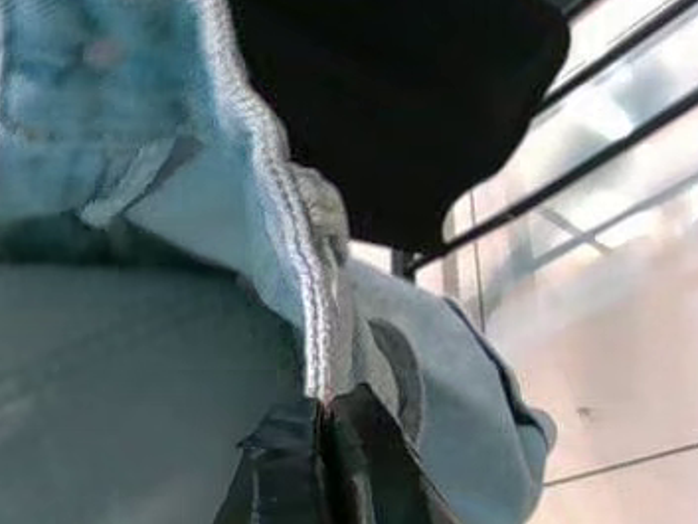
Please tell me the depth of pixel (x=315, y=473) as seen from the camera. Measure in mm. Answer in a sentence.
The camera is separated from pixel (x=315, y=473) by 81 millimetres.
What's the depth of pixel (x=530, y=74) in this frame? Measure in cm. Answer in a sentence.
The depth of pixel (x=530, y=74) is 87.2 centimetres.
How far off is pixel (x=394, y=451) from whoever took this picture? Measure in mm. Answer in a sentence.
The camera is separated from pixel (x=394, y=451) by 84 millimetres.
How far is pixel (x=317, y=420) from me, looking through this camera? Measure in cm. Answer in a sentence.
Looking through the camera, pixel (x=317, y=420) is about 9.4 centimetres away.
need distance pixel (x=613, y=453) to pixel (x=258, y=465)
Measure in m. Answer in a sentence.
In the real scene, pixel (x=613, y=453) and pixel (x=258, y=465) are separated by 0.809 metres, point to point.
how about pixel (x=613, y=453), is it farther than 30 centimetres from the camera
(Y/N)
Y
